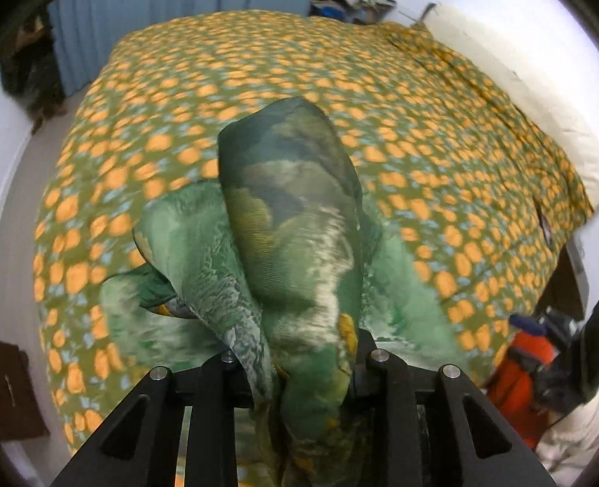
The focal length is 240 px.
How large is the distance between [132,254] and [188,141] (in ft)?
0.718

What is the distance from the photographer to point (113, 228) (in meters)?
0.273

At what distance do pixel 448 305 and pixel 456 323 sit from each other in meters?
0.036

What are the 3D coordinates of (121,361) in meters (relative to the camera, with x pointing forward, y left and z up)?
(0.209, 0.218, -0.142)

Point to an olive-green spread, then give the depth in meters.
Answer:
[265, 61], 0.554 meters

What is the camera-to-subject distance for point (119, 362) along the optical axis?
208mm

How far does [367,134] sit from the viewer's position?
47.4 cm

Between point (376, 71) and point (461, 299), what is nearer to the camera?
point (461, 299)

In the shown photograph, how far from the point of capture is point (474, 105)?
76.2cm

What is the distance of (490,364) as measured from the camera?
0.960 ft

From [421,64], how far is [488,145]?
0.589 m

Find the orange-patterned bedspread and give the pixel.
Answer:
(421, 127)

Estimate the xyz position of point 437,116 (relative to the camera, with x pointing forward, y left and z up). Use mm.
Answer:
(646, -470, 438)

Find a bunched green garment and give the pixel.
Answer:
(288, 224)

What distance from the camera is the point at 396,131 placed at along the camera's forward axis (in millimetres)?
515

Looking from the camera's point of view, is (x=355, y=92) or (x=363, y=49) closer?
(x=355, y=92)

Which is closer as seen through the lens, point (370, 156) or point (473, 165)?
point (370, 156)

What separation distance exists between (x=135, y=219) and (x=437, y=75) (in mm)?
1343

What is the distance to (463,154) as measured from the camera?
565 millimetres

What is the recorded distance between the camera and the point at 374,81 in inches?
25.25
